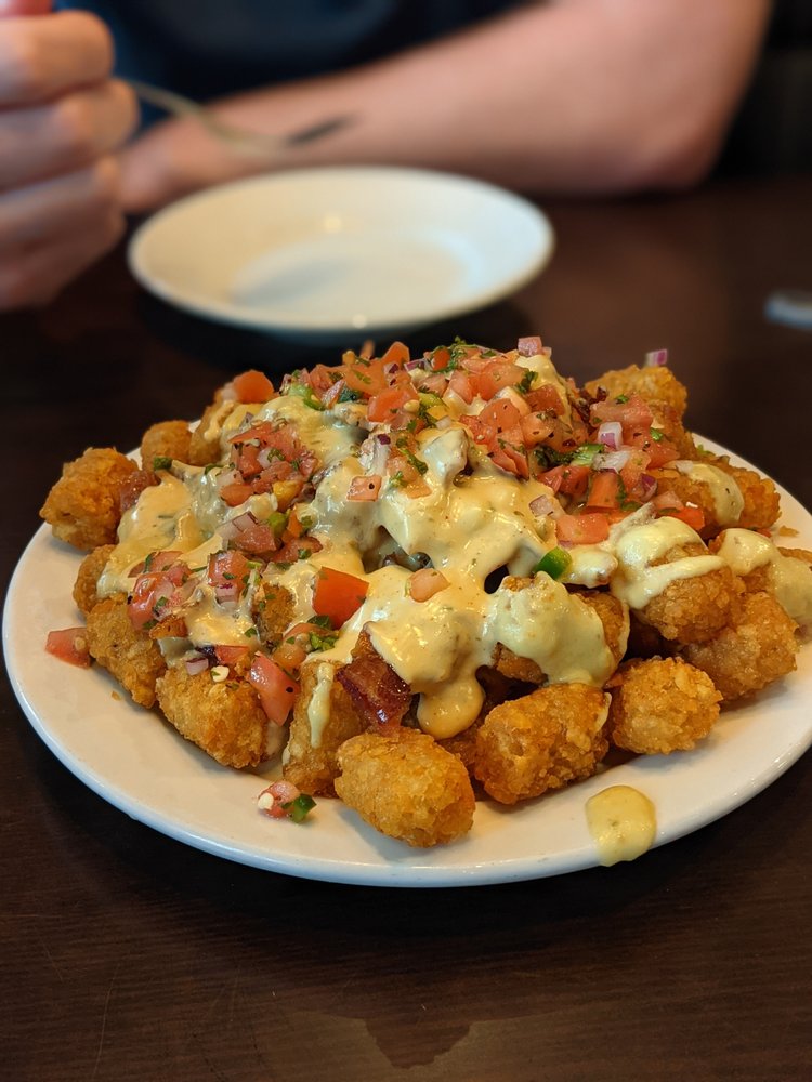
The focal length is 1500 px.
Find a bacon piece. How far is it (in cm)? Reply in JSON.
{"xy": [375, 687], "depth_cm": 31.0}
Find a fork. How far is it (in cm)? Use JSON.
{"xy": [228, 129], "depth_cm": 71.2}
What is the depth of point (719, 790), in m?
0.30
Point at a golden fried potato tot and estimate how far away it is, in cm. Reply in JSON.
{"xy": [406, 787], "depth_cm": 29.1}
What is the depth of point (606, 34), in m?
0.72
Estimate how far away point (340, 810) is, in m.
0.30
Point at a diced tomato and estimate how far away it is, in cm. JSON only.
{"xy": [273, 688], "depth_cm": 32.1}
